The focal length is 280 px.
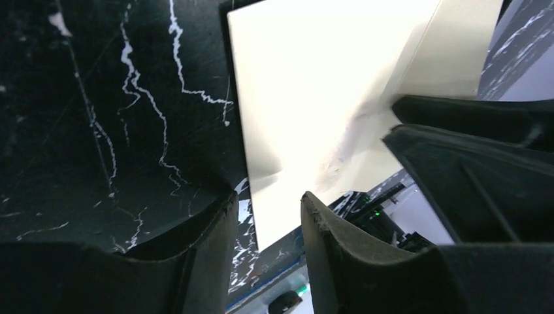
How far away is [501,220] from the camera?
0.448 ft

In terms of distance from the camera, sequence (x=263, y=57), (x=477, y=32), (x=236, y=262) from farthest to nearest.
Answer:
(x=236, y=262)
(x=477, y=32)
(x=263, y=57)

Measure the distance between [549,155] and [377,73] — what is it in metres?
0.081

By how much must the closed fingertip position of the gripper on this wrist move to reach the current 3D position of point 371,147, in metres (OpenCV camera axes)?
(0.081, -0.027, 0.075)

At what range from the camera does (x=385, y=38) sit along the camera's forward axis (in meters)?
0.128

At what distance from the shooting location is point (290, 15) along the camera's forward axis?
8.8 cm

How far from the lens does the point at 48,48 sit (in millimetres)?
58

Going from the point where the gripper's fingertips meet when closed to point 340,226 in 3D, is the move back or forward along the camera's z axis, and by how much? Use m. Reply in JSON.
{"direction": "back", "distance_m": 0.056}

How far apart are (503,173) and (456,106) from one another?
5.0cm

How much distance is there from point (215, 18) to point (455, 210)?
0.483 ft

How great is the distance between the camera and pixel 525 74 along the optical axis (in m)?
0.456

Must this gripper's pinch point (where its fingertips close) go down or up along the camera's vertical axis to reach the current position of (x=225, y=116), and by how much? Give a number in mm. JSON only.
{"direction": "up", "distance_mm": 34}

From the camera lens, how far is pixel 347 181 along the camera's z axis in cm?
25.6

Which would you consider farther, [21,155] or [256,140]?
[256,140]

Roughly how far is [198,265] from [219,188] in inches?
2.61

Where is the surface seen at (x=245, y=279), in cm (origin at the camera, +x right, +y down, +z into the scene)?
(-2.8, 13.0, 30.6)

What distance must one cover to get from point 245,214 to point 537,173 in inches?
5.78

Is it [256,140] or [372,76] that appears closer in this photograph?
[256,140]

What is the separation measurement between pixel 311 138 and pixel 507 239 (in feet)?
0.362

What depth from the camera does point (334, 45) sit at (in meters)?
0.111

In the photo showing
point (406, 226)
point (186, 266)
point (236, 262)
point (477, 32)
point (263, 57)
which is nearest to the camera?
point (186, 266)

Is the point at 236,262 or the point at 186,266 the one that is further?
the point at 236,262

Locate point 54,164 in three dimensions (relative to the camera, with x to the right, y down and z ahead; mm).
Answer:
(-60, 1, 77)

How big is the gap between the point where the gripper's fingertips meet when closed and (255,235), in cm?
8.1

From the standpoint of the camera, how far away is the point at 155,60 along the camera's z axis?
7.4 centimetres

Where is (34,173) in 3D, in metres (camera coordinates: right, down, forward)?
(-0.064, 0.004, 0.075)

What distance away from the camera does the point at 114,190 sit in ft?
0.320
